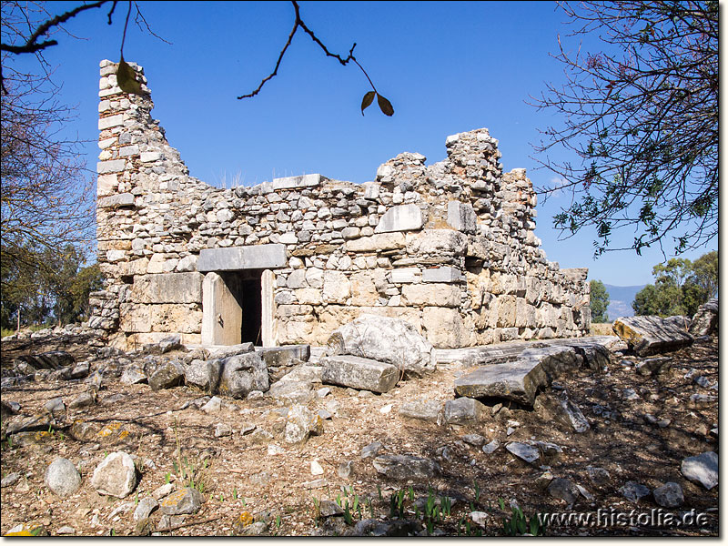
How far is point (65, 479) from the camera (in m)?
3.779
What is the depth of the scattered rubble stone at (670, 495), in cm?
356.8
